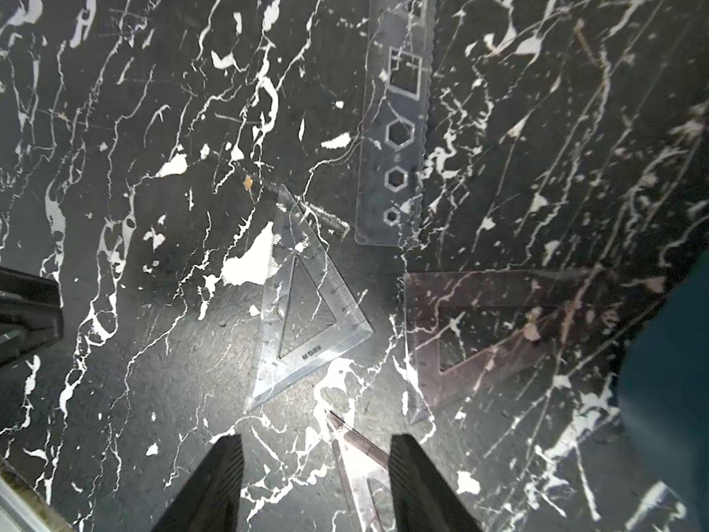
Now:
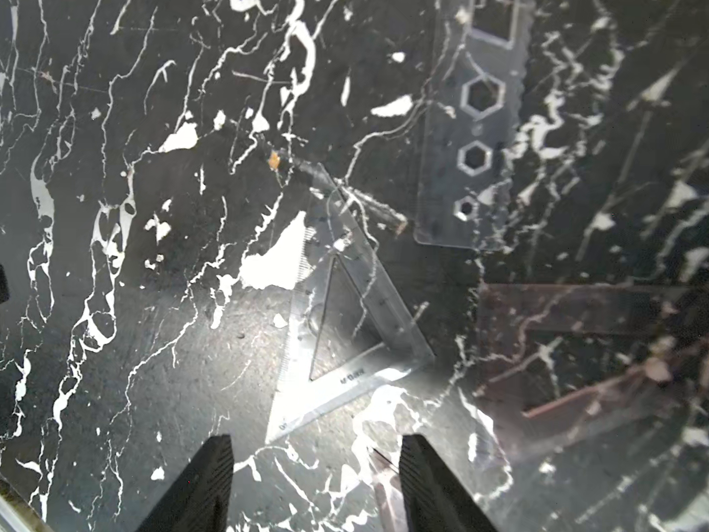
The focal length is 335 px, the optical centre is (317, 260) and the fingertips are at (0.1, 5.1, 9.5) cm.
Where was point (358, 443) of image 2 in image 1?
[318, 407]
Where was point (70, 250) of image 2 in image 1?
[78, 259]
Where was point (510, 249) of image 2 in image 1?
[425, 246]
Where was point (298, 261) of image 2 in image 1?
[268, 261]
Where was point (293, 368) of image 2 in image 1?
[265, 349]
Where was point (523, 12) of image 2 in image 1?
[425, 74]
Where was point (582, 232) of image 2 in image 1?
[474, 232]
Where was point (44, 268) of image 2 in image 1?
[55, 276]
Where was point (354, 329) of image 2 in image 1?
[312, 314]
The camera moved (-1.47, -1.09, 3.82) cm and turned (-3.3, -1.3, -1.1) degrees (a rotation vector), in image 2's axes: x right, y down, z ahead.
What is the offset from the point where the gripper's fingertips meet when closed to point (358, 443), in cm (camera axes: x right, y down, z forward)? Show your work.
Match in image 1: (318, 407)
Lens distortion: small
Without the rotation = (318, 407) rotated by (3.3, 1.3, 1.1) degrees = (323, 385)
Disparity in y = 385 - 443 = -58 px
Pixels from centre = 385 - 260 = 125 px
Depth = (focal length * move down - pixels from centre * move ahead) / disparity = (335 * (-1.09) - 125 * 3.82) / (-58) = (-365.15 - 477.5) / (-58) = -842.65 / (-58) = 14.5 cm
Right of the camera ≈ 1.8 cm
Down from the camera ≈ 7.4 cm
Offset = (right, down, depth) - fingertips = (1.8, 7.4, 14.5) - (0.1, 5.1, 9.5) = (1.7, 2.3, 5.0) cm
Between the fingers? no
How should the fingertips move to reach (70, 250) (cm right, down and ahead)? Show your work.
Match in image 1: (78, 259)
Lens distortion: small
Without the rotation = (78, 259) rotated by (3.3, 1.3, 1.1) degrees = (89, 235)
Disparity in x = 89 - 70 = 19 px
Pixels from centre = 89 - 317 = -228 px
Depth = (focal length * move right - pixels from centre * move ahead) / disparity = (335 * (-1.47) - (-228) * 3.82) / 19 = (-492.45 - (-870.96)) / 19 = 378.51 / 19 = 19.9 cm
Right of the camera = (x - centre x) * depth / focal length = (70 - 317) * 19.9 / 335 = -14.7 cm
Down from the camera = (y - centre y) * depth / focal length = (250 - 260) * 19.9 / 335 = -0.6 cm
Offset = (right, down, depth) - fingertips = (-14.7, -0.6, 19.9) - (0.1, 5.1, 9.5) = (-14.8, -5.7, 10.4) cm
Between the fingers? no
